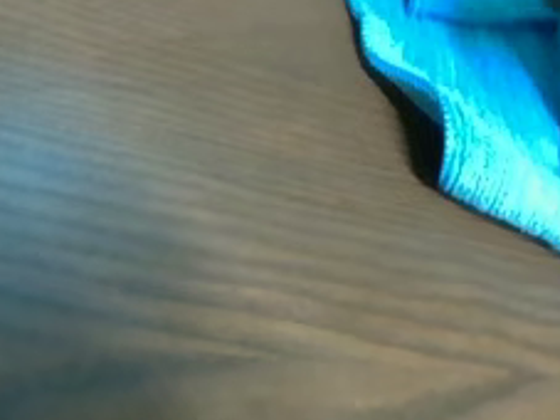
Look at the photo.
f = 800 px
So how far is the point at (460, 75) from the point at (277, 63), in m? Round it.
0.08 m
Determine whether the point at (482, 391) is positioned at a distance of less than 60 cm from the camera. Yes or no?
yes
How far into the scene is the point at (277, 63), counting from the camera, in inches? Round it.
11 in
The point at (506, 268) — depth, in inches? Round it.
12 in
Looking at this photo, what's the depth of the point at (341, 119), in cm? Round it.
29 cm
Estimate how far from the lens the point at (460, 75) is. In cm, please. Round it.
33 cm
